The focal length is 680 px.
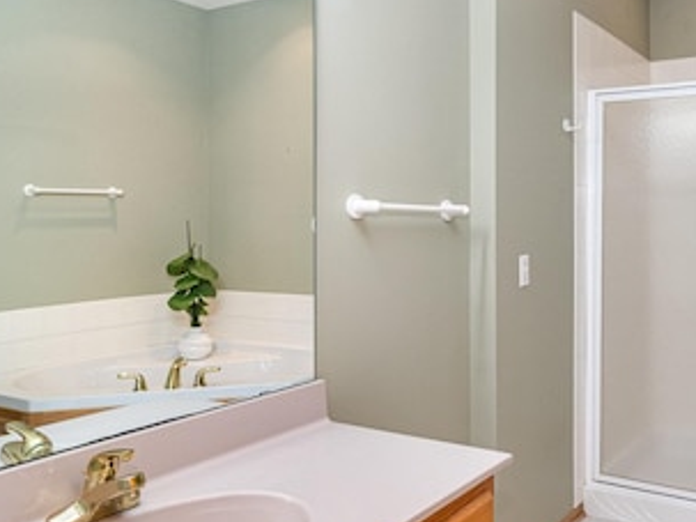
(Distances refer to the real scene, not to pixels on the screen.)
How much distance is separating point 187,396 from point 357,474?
0.40m

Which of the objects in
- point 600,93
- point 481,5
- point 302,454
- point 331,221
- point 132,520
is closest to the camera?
point 132,520

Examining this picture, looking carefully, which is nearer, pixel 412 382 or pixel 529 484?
pixel 412 382

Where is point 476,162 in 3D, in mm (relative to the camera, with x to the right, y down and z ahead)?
(450, -340, 2284)

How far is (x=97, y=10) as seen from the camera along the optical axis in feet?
4.50

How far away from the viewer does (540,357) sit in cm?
257

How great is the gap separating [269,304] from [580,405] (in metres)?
1.77

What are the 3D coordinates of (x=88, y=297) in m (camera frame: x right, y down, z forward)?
(-0.46, 0.06, 1.38)

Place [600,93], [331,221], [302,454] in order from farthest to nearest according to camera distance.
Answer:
[600,93] > [331,221] > [302,454]

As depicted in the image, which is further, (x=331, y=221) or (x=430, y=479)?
(x=331, y=221)

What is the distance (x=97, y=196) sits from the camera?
1.37 m

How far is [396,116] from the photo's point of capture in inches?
78.6

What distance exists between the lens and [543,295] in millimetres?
2582

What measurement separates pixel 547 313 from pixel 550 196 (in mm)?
468

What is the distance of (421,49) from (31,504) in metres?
1.53

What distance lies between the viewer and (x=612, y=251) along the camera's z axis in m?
2.94

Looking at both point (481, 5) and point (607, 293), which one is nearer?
point (481, 5)

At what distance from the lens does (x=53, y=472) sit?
127 cm

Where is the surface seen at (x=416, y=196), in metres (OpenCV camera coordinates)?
(0.22, -0.20, 2.08)

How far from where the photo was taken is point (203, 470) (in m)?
1.46

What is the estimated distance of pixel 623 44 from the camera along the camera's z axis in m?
3.21

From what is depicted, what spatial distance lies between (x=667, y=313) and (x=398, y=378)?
156 centimetres

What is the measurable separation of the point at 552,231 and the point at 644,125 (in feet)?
2.34
